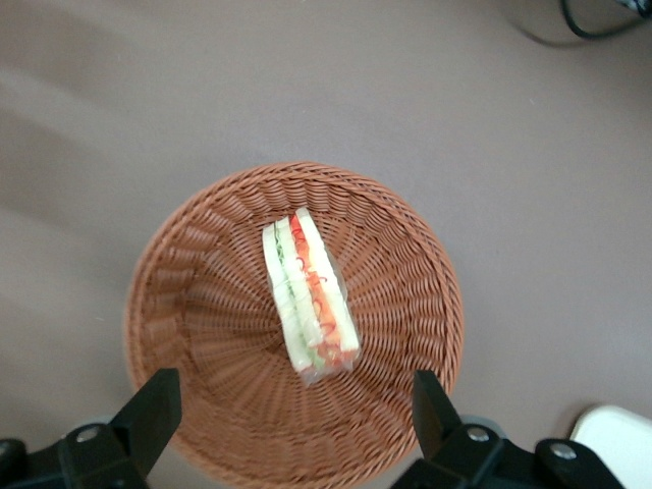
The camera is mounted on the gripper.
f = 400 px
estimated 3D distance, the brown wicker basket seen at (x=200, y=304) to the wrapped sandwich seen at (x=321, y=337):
16.0 centimetres.
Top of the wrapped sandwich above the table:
12.8 centimetres.
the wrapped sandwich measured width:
5.3 centimetres.
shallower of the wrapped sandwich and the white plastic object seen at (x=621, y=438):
The wrapped sandwich.
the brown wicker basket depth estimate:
37.6 centimetres.
